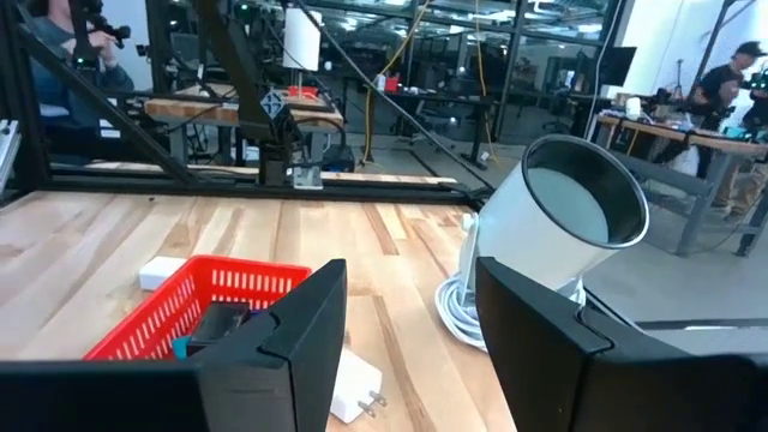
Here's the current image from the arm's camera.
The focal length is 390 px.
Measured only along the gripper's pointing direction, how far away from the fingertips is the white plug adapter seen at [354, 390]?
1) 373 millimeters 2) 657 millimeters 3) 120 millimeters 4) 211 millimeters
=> 3) 120 millimeters
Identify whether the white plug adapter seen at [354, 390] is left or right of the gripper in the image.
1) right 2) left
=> 2) left
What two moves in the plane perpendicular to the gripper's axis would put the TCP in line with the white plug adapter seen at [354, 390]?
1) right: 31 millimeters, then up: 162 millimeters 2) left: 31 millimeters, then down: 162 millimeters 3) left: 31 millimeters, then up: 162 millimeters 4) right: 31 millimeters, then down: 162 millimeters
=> 2) left: 31 millimeters, then down: 162 millimeters
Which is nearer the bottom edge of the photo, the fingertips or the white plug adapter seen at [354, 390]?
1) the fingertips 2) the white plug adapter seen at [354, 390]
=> 2) the white plug adapter seen at [354, 390]
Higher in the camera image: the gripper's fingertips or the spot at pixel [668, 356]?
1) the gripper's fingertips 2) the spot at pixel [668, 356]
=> 1) the gripper's fingertips
